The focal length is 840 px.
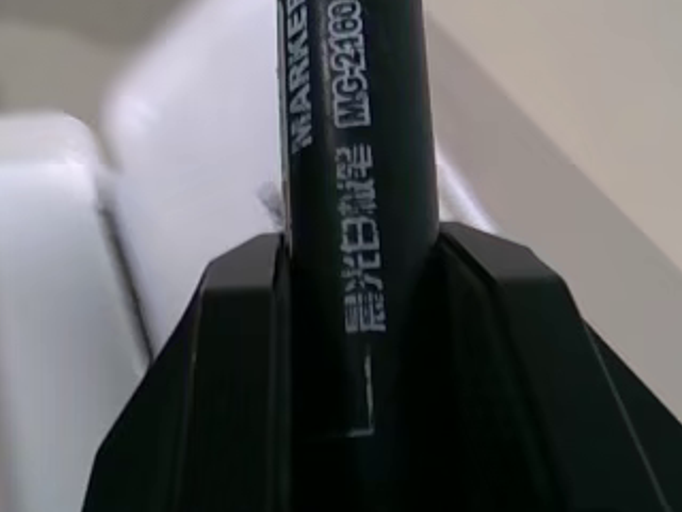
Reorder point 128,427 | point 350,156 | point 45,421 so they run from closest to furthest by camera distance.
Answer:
point 128,427, point 350,156, point 45,421

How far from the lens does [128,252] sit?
0.803 ft

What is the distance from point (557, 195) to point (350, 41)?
0.779ft

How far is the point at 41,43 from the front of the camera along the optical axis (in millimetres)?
307

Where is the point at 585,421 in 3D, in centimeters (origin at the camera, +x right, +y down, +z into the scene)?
(1.8, 1.2, 6.5)

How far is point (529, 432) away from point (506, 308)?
0.039 ft

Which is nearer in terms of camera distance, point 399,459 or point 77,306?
point 399,459

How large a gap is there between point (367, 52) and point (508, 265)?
0.100 ft

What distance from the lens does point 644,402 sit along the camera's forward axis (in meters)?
0.067

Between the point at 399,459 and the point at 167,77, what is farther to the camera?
the point at 167,77

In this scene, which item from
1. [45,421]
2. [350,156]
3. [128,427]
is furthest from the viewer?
[45,421]

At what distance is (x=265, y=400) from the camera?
0.065 metres

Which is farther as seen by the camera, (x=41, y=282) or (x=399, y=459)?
(x=41, y=282)

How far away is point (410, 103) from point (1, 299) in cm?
17.0

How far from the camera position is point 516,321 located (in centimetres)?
7.2

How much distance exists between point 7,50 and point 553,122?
0.218 m

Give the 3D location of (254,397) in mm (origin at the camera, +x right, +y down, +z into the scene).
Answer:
(-7, 11, 66)

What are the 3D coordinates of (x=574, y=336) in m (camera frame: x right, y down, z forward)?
(0.019, 0.006, 0.071)

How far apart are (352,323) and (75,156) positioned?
0.654 feet

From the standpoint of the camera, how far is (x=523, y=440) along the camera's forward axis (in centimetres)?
6.5

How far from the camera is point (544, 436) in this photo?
0.064m

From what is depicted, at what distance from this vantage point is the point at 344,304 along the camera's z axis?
3.33 inches

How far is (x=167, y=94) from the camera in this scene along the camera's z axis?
241 mm
